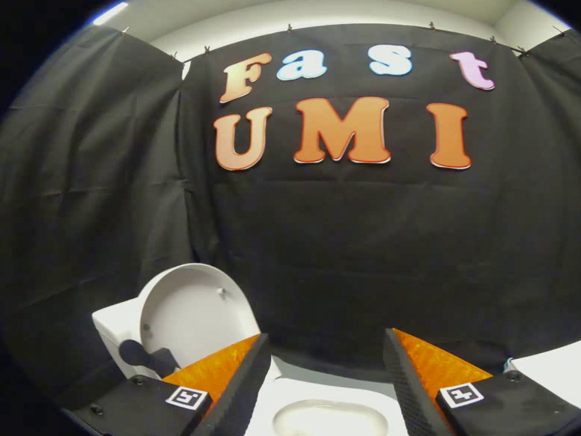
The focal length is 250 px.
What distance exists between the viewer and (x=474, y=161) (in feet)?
2.566

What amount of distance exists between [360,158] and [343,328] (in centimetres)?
90.7

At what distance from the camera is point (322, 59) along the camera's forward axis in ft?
3.355

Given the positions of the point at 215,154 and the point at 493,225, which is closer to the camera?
the point at 493,225

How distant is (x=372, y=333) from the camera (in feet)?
3.249

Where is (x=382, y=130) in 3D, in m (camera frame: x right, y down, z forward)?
(0.371, -0.435, 0.931)

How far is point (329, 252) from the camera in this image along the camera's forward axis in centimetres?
105.2

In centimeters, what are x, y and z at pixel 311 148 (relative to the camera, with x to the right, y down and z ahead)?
(8.7, -35.7, 105.7)

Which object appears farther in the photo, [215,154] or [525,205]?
[215,154]

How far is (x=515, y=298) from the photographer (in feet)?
2.279

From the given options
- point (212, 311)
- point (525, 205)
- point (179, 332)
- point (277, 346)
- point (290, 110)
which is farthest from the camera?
point (277, 346)

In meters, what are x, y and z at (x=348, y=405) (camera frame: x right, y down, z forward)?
(0.120, 0.527, 0.419)

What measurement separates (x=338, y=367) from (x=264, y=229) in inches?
36.95

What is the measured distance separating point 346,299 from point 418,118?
98.1 centimetres

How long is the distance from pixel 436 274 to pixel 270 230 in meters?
0.790

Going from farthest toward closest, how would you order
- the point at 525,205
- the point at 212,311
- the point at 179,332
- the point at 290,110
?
the point at 290,110 → the point at 525,205 → the point at 212,311 → the point at 179,332

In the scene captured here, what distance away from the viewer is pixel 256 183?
1.188 m

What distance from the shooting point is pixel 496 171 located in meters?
0.741

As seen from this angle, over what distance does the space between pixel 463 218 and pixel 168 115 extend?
1747mm

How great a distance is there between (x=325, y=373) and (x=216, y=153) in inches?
60.88

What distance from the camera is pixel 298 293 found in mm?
1135

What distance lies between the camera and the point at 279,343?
4.068 feet

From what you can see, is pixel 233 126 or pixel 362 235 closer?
pixel 362 235
